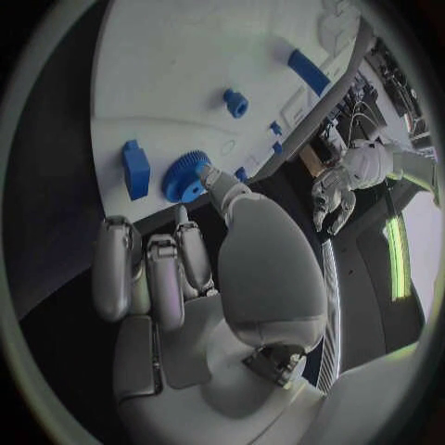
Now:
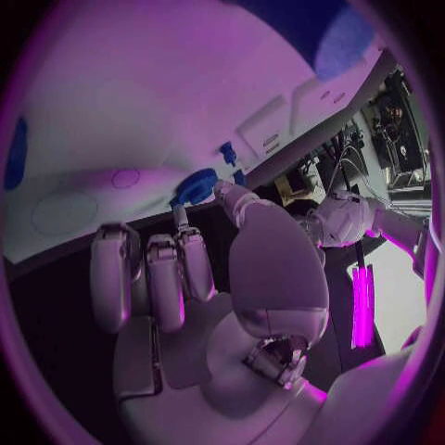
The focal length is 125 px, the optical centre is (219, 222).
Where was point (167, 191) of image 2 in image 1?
[237, 161]
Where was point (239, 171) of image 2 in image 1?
[277, 142]
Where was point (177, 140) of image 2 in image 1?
[255, 121]
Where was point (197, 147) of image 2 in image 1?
[261, 125]
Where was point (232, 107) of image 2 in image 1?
[280, 99]
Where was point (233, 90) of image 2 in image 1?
[281, 91]
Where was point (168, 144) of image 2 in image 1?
[251, 123]
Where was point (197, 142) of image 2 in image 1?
[262, 122]
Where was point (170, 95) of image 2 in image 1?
[260, 97]
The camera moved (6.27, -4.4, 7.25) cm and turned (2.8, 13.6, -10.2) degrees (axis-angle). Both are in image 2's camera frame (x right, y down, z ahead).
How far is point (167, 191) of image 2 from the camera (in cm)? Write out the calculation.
In image 1: (237, 161)
Lens distortion: too large to triangulate
Depth by eye ≈ 15.1 cm
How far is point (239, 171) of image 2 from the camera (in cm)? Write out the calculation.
In image 1: (277, 142)
Lens distortion: too large to triangulate
Depth by eye ≈ 22.6 cm
